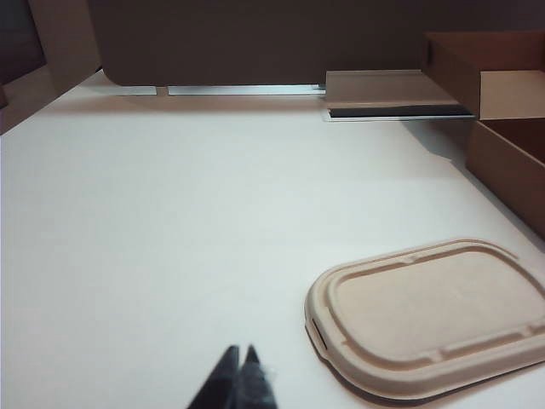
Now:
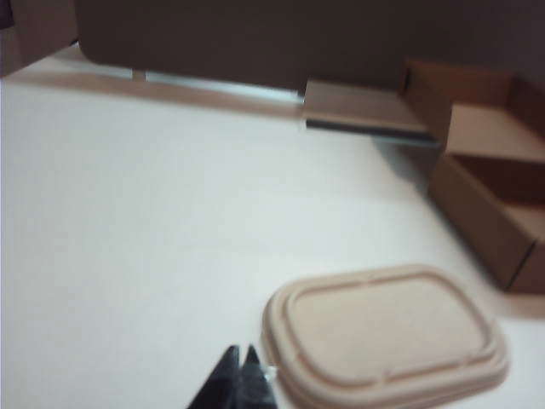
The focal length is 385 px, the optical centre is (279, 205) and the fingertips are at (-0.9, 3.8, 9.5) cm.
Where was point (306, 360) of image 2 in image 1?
[353, 345]
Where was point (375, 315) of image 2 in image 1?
[423, 293]
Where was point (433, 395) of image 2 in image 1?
[495, 369]
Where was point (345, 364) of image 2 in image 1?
[395, 344]
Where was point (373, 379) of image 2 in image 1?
[427, 357]
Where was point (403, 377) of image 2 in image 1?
[460, 352]
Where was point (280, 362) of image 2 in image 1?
[326, 349]
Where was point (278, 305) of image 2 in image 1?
[320, 293]
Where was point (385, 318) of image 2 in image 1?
[434, 295]
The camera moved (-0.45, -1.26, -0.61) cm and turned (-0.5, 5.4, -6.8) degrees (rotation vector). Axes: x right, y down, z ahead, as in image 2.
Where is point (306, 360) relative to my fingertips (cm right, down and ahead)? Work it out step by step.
In image 1: (353, 345)
Lens distortion: small
With the camera's turn undone = (353, 345) rotated by (0.5, -5.4, 6.8) degrees = (299, 345)
Disparity in y = 345 − 360 = -15 px
Pixels from centre = 345 − 205 = 140 px
Depth = (focal length × move down − pixels from centre × move ahead) / disparity = (385 × (-1.26) − 140 × (-0.61)) / (-15) = (-485.1 − (-85.4)) / (-15) = -399.7 / (-15) = 26.6 cm
Right of the camera = (x − centre x) × depth / focal length = (306 − 279) × 26.6 / 385 = 1.9 cm
Down from the camera = (y − centre y) × depth / focal length = (360 − 205) × 26.6 / 385 = 10.7 cm
Offset = (right, down, depth) − fingertips = (1.9, 10.7, 26.6) − (-0.9, 3.8, 9.5) = (2.8, 6.9, 17.1) cm
Between the fingers? no
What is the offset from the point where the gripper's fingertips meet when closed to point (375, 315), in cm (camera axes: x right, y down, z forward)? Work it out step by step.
In image 1: (423, 293)
Lens distortion: small
With the camera's turn undone = (423, 293) rotated by (0.5, -5.4, 6.8) degrees = (372, 301)
Disparity in y = 301 − 315 = -14 px
Pixels from centre = 301 − 205 = 96 px
Depth = (focal length × move down − pixels from centre × move ahead) / disparity = (385 × (-1.26) − 96 × (-0.61)) / (-14) = (-485.1 − (-58.56)) / (-14) = -426.54 / (-14) = 30.5 cm
Right of the camera = (x − centre x) × depth / focal length = (375 − 279) × 30.5 / 385 = 7.6 cm
Down from the camera = (y − centre y) × depth / focal length = (315 − 205) × 30.5 / 385 = 8.7 cm
Offset = (right, down, depth) − fingertips = (7.6, 8.7, 30.5) − (-0.9, 3.8, 9.5) = (8.5, 4.9, 21.0) cm
Between the fingers? no
